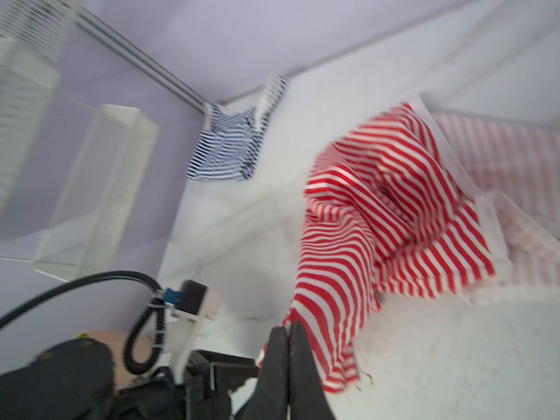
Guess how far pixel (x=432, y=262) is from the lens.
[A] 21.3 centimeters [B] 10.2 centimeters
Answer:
[A]
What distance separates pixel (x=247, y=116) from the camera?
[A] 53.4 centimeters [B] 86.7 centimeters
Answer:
[A]
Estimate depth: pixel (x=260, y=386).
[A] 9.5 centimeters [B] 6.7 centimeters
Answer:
[B]
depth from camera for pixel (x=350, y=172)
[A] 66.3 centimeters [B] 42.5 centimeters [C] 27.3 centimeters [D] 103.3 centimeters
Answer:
[C]
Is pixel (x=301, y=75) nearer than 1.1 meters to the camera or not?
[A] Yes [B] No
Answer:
[A]
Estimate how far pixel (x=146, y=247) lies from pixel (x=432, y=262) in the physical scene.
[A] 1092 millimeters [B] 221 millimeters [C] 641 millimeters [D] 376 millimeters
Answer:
[C]
